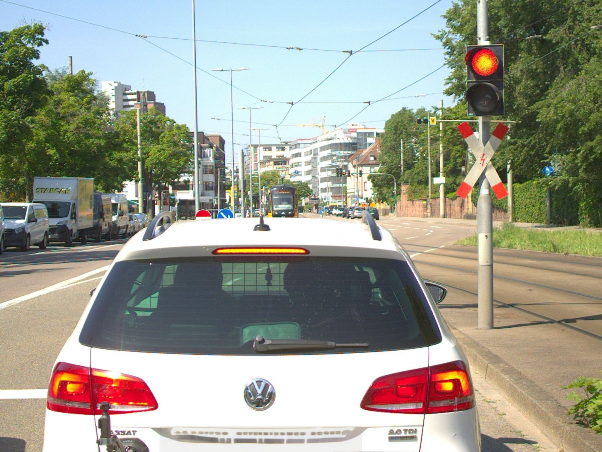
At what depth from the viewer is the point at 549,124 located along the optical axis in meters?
60.9

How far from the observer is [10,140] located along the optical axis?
54501mm

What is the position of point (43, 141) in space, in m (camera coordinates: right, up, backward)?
(-13.05, 4.24, -65.39)

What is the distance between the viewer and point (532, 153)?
195 feet

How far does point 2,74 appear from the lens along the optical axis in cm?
5733

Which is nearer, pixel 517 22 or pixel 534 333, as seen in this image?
pixel 534 333

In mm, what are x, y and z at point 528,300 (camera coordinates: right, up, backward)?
(3208, -1035, -18194)

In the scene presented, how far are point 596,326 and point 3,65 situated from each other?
4537cm

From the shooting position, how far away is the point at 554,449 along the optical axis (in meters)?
8.08

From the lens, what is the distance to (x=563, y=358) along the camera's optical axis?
11.3m

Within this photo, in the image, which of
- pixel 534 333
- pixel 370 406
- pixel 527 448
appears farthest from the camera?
pixel 534 333

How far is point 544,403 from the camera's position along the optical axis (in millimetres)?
8876

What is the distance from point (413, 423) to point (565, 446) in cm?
382

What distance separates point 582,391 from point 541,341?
3.35 m

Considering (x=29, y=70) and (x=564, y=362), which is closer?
(x=564, y=362)

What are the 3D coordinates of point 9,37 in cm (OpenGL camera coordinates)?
(-1281, 824, -5658)

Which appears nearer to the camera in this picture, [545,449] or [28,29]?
[545,449]

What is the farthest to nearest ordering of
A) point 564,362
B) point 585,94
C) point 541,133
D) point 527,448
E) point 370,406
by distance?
point 541,133
point 585,94
point 564,362
point 527,448
point 370,406

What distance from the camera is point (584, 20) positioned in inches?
2172

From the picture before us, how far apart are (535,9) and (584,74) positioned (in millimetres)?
3492

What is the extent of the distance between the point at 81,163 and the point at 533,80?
2797cm

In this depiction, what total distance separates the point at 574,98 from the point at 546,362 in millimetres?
42649

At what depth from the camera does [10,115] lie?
176 feet
